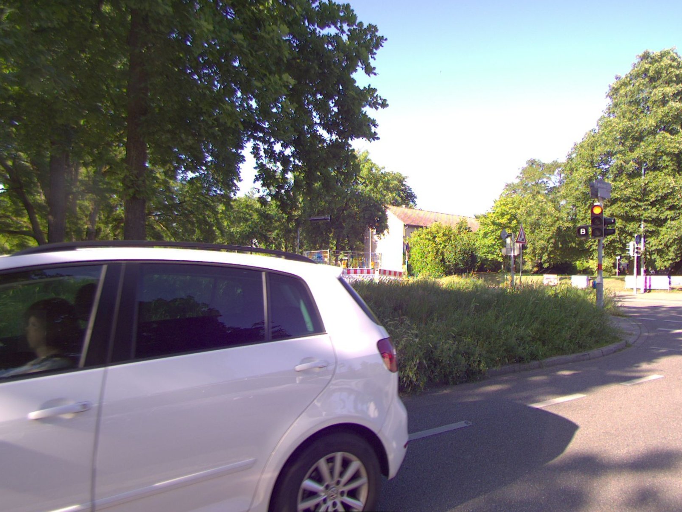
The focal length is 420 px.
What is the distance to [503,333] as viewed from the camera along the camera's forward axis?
628 cm

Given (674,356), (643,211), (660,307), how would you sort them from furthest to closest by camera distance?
(643,211) → (660,307) → (674,356)

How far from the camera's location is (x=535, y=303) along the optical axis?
8.07 meters

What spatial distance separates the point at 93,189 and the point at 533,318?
19638 mm

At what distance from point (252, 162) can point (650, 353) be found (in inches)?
308

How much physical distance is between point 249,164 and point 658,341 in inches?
350

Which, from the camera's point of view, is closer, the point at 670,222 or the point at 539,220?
the point at 670,222

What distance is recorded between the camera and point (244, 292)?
2.23 meters

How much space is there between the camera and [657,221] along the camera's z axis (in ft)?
102

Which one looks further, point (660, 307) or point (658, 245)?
point (658, 245)

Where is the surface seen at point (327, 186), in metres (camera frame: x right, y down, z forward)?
(-0.25, -1.22, 7.69)

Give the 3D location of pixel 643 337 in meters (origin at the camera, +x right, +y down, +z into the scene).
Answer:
(6.69, 1.72, 9.03)

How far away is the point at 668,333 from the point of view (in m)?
9.43

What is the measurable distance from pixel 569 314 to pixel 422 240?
3972 centimetres

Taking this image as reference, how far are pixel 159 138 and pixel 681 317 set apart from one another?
14560mm

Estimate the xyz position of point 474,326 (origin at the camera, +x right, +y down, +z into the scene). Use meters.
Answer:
(2.14, 1.08, 6.63)

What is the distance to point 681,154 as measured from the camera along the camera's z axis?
29.7 m

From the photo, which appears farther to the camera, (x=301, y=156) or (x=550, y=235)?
(x=550, y=235)

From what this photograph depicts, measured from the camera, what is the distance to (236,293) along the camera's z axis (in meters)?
2.20

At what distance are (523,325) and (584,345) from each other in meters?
1.60

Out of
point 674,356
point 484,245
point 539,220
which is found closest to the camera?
point 674,356

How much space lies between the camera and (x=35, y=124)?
8027mm

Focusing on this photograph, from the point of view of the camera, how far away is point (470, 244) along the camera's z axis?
4269 cm
